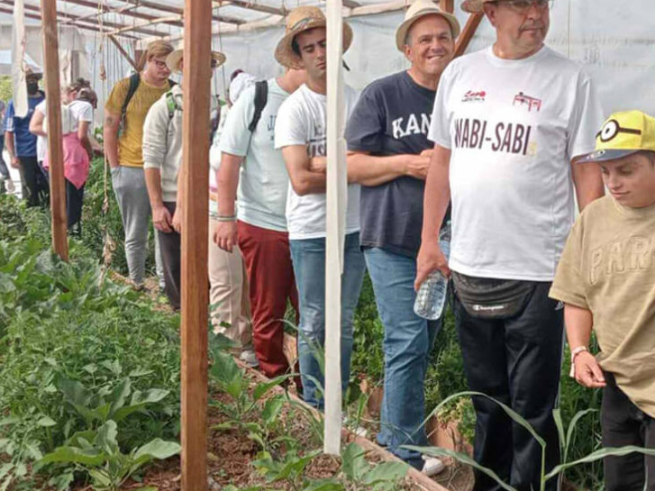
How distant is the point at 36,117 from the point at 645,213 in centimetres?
738

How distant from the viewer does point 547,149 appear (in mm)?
3043

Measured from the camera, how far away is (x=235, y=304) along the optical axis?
5688 millimetres

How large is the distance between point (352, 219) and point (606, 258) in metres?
1.62

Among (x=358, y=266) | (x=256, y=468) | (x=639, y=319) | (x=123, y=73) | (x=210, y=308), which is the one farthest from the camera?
(x=123, y=73)

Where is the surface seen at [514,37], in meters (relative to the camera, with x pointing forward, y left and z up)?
(3.10, -0.61, 0.68)

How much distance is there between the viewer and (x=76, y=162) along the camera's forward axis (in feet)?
28.8

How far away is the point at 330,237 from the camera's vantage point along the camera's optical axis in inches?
105

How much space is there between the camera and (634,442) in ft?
9.48

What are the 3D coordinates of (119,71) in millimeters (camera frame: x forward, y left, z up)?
(19443, 4360, 3647)

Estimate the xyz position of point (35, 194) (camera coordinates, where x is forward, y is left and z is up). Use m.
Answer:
(9.75, 3.08, 0.54)

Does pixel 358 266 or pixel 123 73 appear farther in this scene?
pixel 123 73

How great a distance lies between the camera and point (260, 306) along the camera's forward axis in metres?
4.68

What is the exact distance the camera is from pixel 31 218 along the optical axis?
8223mm

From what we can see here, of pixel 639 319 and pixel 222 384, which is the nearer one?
pixel 639 319

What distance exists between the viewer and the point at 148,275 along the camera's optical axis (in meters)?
8.38

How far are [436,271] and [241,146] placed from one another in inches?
60.9

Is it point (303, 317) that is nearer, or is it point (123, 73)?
point (303, 317)

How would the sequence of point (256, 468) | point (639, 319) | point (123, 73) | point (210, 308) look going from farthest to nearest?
point (123, 73) > point (210, 308) > point (256, 468) > point (639, 319)

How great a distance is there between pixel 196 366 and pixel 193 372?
0.9 inches

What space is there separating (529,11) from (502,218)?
671mm

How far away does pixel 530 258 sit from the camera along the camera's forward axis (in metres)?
3.10

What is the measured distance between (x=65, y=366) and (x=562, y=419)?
1924mm
